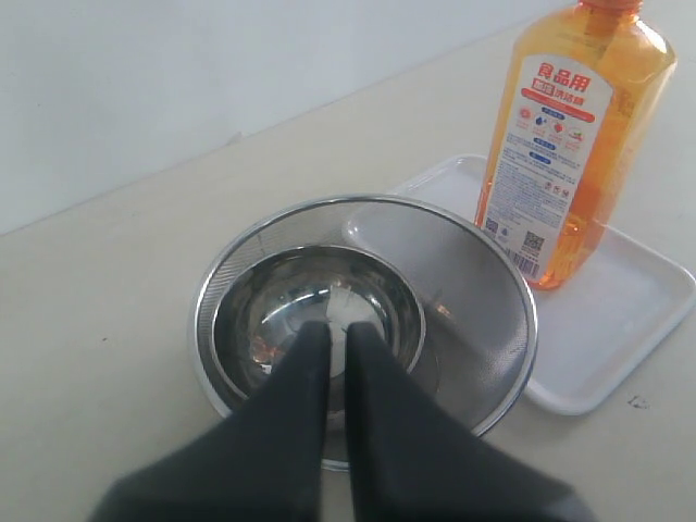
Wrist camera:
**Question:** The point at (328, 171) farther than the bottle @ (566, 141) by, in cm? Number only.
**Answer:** 22

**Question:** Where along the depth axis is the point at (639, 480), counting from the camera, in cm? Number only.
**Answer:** 33

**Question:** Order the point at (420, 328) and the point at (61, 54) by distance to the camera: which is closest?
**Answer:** point at (420, 328)

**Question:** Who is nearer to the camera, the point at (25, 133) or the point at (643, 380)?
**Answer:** point at (643, 380)

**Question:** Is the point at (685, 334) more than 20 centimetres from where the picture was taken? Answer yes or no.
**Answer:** Yes

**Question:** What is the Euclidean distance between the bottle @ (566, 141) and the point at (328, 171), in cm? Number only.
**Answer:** 27

